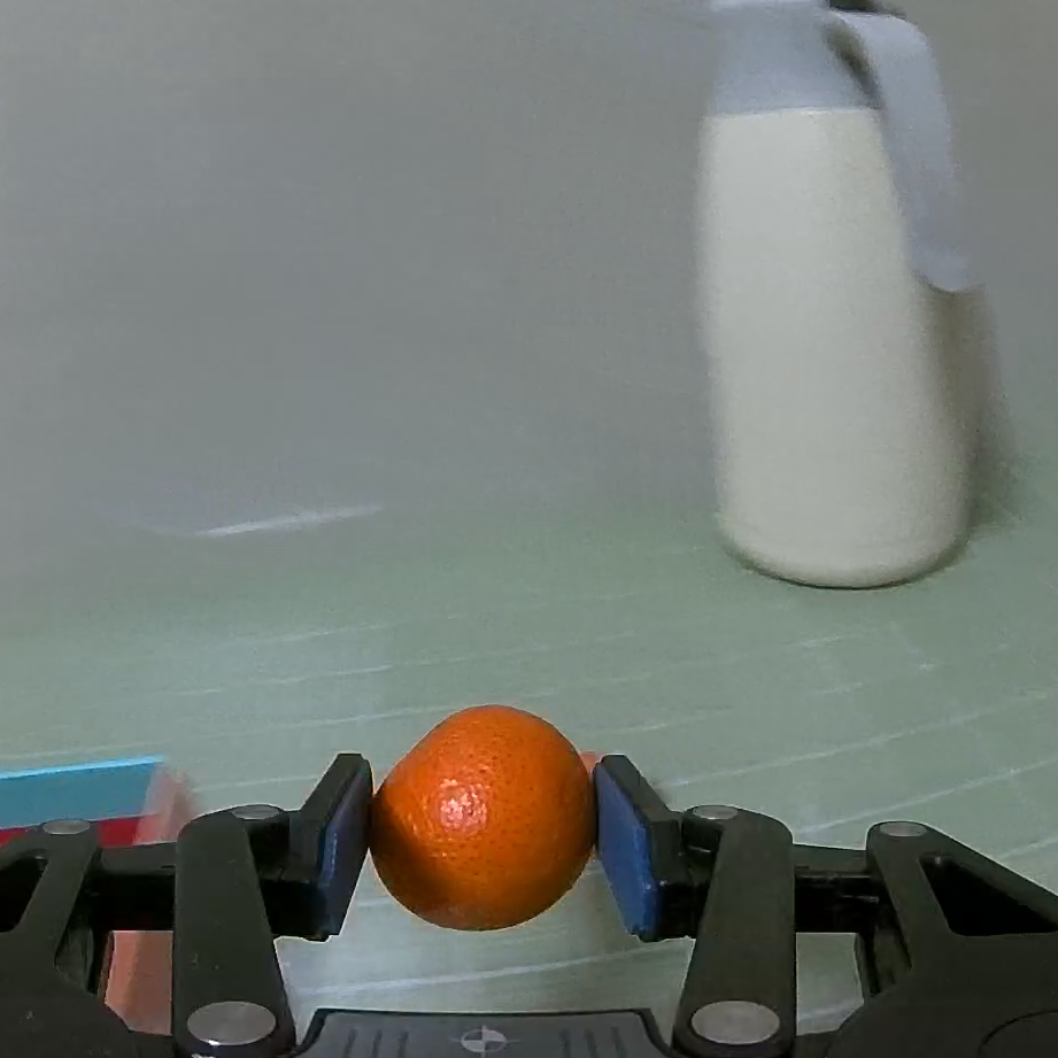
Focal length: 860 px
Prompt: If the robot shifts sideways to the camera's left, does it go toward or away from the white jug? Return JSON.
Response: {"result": "away from"}

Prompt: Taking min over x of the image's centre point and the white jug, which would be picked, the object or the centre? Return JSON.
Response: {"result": "the centre"}

